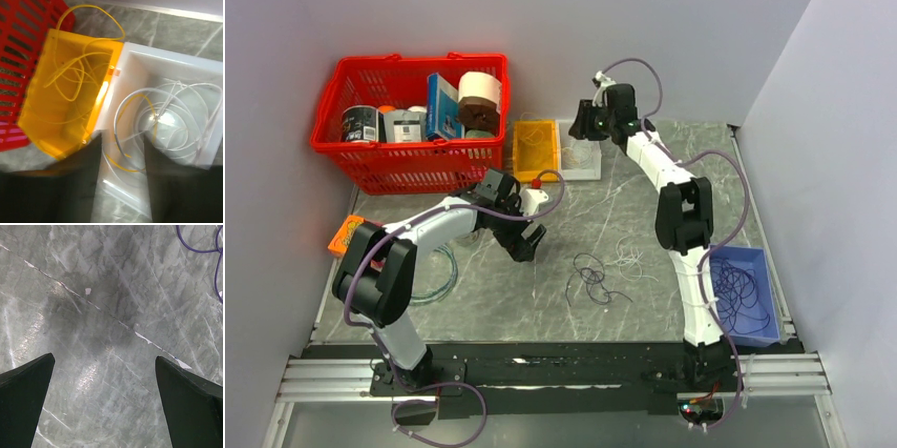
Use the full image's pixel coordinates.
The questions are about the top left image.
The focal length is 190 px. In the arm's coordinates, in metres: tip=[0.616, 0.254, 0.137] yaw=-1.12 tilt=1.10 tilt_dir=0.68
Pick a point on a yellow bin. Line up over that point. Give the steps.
Yellow bin: pixel (36, 122)
Spot straight below the gripper: (159, 138)
Offset right in the picture ≈ -0.166 m
Offset up in the picture ≈ 0.024 m
Picture right, in the arm's axes = (cos(yaw), sin(yaw)) = (cos(-1.12), sin(-1.12)) = (0.436, -0.900)
Picture up, in the arm's axes = (-sin(yaw), cos(yaw)) = (0.900, 0.436)
Move = offset right · picture right + offset up · picture up = -0.166 · (0.436, -0.900) + 0.024 · (0.900, 0.436) = (-0.051, 0.160) m
Goal = tip + move = (0.616, 0.254) + (-0.051, 0.160) = (0.565, 0.414) m
Distance to move = √((-0.051)² + 0.160²) = 0.168 m
Already lined up (within 0.02 m)? 0.168 ≥ 0.02, so no
